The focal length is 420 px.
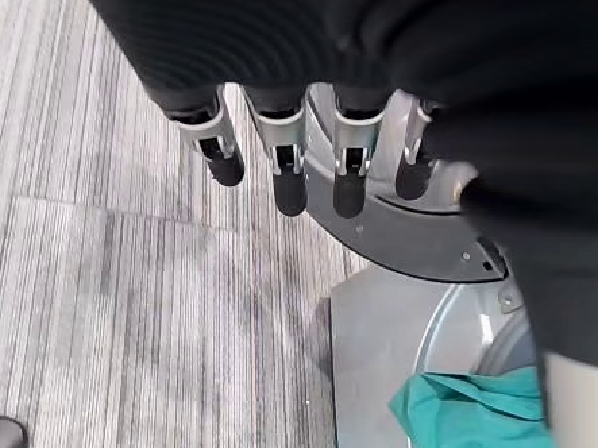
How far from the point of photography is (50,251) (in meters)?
0.526

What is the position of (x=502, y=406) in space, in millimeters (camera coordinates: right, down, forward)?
(184, 165, 353)

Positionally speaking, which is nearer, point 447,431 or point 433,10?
point 433,10

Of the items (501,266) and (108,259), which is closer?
(501,266)

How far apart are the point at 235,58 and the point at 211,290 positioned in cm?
53.8

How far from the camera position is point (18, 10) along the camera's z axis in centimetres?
63.3

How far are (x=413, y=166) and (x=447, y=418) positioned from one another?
327mm

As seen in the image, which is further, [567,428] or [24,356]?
[24,356]

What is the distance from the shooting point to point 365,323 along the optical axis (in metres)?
0.557

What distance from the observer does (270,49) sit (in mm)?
77

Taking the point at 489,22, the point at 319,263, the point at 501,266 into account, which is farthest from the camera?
the point at 319,263

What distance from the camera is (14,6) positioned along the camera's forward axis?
0.633m

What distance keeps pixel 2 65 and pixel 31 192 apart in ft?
0.583

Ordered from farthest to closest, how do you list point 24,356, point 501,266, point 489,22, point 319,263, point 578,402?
point 319,263 → point 24,356 → point 501,266 → point 578,402 → point 489,22

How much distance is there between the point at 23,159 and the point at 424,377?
53.8 centimetres

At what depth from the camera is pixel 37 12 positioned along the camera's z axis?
0.644 meters

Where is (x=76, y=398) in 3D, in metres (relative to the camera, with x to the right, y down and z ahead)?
(-0.251, 0.198, 0.476)

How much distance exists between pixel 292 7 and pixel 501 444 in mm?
397

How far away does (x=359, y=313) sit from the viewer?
0.573m

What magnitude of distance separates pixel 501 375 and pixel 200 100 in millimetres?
382

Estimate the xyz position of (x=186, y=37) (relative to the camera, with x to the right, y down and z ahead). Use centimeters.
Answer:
(-1.8, -3.1, 7.6)

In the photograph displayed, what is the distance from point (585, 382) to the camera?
7.1 centimetres

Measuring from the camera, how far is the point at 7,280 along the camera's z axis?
497 mm
